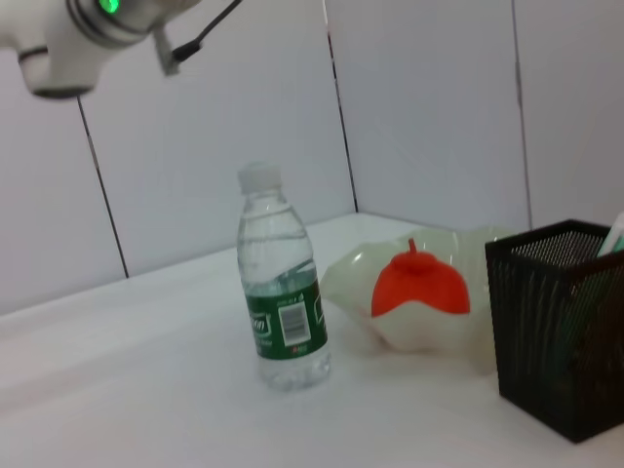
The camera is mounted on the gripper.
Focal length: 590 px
Find the distance between the bottle near (x=276, y=262) and the fruit plate near (x=412, y=329).
A: 11.8 cm B: 34.7 cm C: 6.9 cm D: 20.3 cm
A
What's the depth to the bottle near (x=276, y=262)?
A: 44.3 cm B: 21.7 cm
A
Longest side of the bottle near (x=276, y=262) — how long?
A: 33.6 cm B: 17.9 cm
B
What width must the gripper clear to close on the bottle near (x=276, y=262)?
A: 5.8 cm B: 10.7 cm C: 3.2 cm
A
